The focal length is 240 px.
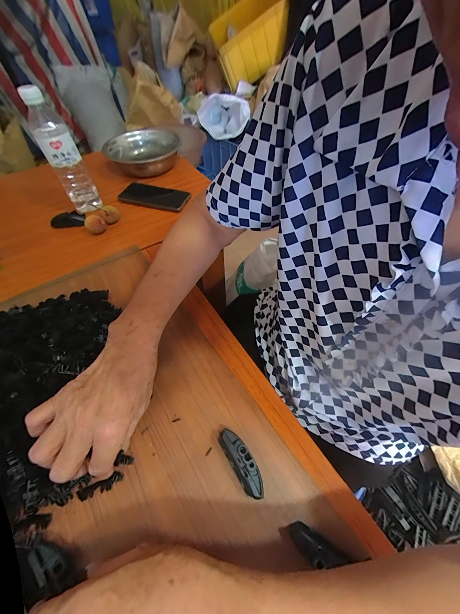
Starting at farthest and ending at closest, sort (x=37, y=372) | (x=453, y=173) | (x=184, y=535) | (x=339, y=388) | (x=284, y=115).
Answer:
(x=339, y=388) > (x=37, y=372) > (x=184, y=535) > (x=284, y=115) > (x=453, y=173)

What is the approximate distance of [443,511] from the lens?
0.495 m

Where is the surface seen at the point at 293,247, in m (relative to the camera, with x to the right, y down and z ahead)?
(0.070, -0.066, 0.264)

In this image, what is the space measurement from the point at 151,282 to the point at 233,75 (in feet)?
8.300

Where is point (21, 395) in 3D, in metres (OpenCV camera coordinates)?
(-0.230, 0.097, 0.261)

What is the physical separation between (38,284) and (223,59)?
8.201 ft

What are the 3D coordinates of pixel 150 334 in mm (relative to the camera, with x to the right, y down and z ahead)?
(-84, 29, 250)

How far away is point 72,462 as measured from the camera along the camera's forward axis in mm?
210

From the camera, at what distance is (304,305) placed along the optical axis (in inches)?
11.84

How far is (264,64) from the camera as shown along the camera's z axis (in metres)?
1.998

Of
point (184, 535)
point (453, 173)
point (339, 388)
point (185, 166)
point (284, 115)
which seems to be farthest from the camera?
point (185, 166)

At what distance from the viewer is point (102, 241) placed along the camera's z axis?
486mm

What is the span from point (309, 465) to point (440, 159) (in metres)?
0.295

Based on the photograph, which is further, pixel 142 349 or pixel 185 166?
pixel 185 166

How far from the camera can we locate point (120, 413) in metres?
0.219

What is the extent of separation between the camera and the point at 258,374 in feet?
1.066

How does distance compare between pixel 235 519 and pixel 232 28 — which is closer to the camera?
pixel 235 519

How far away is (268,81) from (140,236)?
197.5cm

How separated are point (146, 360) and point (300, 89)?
0.277m

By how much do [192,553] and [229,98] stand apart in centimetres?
216.4

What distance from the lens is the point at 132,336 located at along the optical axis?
9.53 inches

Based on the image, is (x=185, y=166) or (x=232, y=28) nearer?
(x=185, y=166)

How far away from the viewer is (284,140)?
221 millimetres
